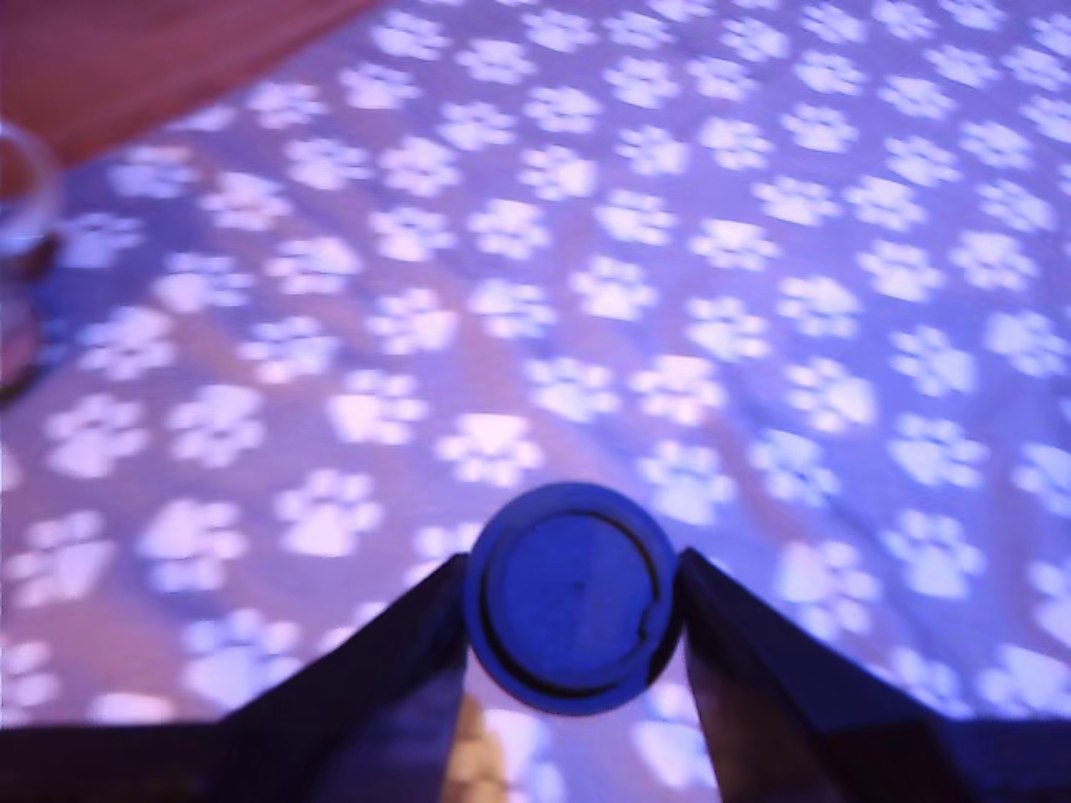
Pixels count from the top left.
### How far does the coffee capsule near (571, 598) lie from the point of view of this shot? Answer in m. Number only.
0.117

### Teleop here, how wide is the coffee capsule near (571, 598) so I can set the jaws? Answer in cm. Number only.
3.3

